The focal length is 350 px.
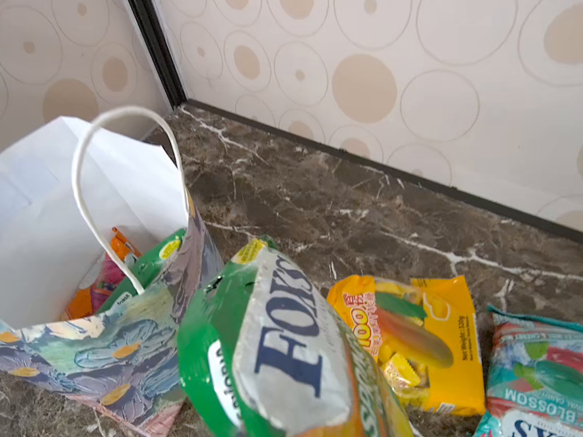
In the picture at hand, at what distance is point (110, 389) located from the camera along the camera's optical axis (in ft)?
0.86

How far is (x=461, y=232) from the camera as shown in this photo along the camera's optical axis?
1.690 ft

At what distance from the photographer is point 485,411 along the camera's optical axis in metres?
0.35

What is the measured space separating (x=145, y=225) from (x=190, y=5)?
1.387 feet

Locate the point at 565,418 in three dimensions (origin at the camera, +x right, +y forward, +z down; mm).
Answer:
(261, 345, 181)

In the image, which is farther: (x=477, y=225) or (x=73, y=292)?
(x=477, y=225)

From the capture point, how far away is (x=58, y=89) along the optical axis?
59.5 centimetres

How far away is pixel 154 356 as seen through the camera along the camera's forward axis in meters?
0.27

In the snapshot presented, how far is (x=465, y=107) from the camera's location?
505mm

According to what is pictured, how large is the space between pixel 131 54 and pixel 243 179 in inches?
13.80

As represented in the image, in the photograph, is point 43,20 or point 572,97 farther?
point 43,20

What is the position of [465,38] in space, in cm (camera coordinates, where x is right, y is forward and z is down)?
(20.1, 45.1, -19.6)

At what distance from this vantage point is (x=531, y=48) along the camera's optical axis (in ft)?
1.39

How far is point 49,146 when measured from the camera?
0.965ft

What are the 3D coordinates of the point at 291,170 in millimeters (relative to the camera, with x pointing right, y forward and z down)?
(-3, 618, -75)

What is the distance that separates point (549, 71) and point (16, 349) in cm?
58.9

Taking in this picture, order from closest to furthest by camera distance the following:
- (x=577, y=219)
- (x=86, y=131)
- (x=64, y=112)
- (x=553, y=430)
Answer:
(x=86, y=131), (x=553, y=430), (x=577, y=219), (x=64, y=112)

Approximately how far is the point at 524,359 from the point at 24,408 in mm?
605

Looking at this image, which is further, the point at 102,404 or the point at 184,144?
the point at 184,144

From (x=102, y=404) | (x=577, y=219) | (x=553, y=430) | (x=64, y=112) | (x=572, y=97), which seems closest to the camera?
(x=102, y=404)

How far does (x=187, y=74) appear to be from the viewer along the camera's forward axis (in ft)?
2.50

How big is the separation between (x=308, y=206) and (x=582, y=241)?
0.37m

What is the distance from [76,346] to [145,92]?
2.185 ft
